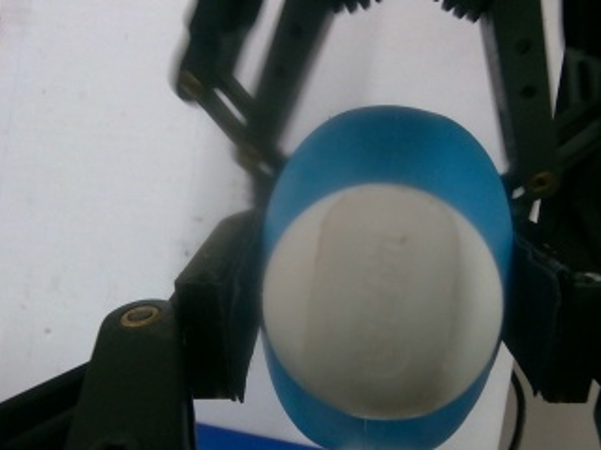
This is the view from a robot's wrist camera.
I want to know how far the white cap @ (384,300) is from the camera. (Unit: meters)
Along the camera's viewing axis, the white cap @ (384,300) is 0.066 meters out.

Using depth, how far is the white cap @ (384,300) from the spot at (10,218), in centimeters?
In the real scene, the white cap @ (384,300) and the spot at (10,218) are separated by 43.0 centimeters, point to point.

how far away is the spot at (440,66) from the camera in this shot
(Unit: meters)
The estimated depth of the spot at (440,66) from the camera is 0.340 meters.

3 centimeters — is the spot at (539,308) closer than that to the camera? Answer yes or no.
No

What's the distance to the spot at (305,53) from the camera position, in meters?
The range from the camera to the spot at (305,53) is 0.097 meters.

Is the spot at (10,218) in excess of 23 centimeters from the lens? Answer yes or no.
Yes

